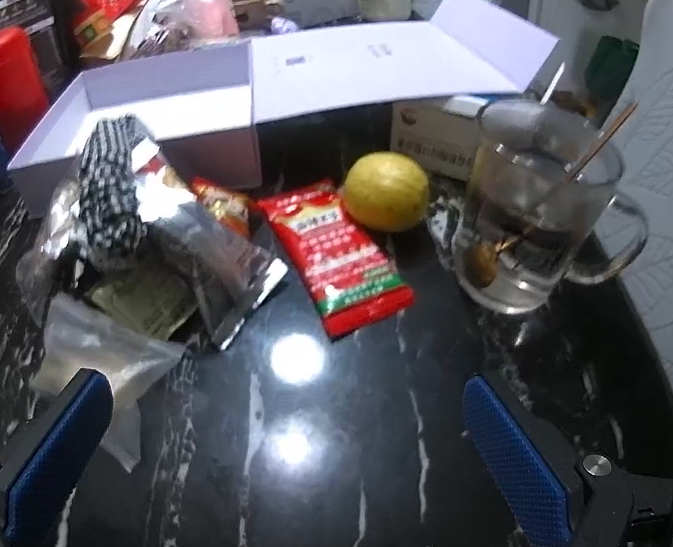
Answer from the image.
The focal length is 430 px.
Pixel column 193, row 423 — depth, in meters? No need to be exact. approximately 0.21 m
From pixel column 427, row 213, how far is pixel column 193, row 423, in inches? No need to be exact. approximately 9 in
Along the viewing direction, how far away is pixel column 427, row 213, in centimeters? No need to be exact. approximately 32 cm
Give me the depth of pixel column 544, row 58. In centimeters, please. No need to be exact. approximately 29 cm
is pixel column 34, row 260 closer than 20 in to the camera yep
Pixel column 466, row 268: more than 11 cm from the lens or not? yep
